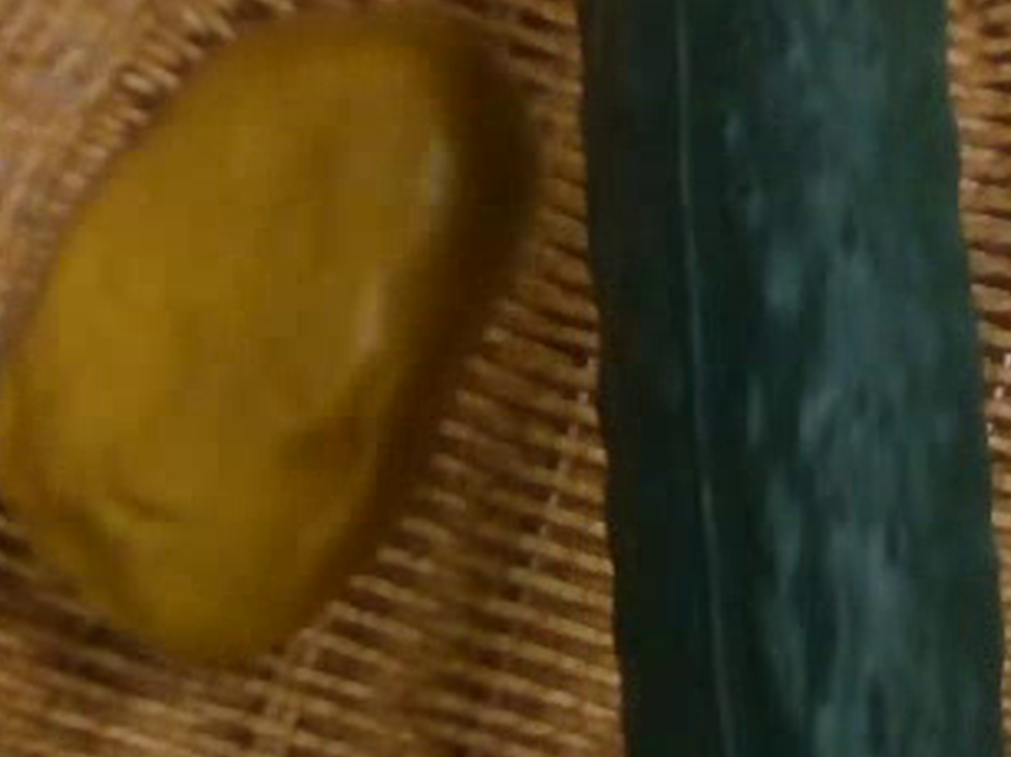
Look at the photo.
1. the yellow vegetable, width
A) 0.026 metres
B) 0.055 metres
B)
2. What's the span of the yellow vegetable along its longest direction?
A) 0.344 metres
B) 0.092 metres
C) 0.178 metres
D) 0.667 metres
B)
